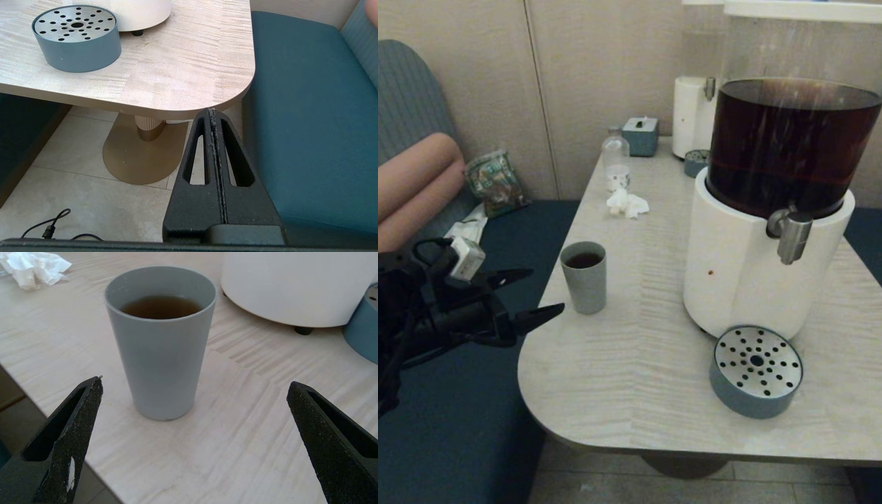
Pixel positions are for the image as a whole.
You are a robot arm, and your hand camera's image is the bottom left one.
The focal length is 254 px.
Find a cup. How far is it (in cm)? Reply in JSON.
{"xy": [160, 342], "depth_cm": 17.5}
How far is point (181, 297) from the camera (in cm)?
21.3
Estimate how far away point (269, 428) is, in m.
0.233
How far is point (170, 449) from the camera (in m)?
0.220
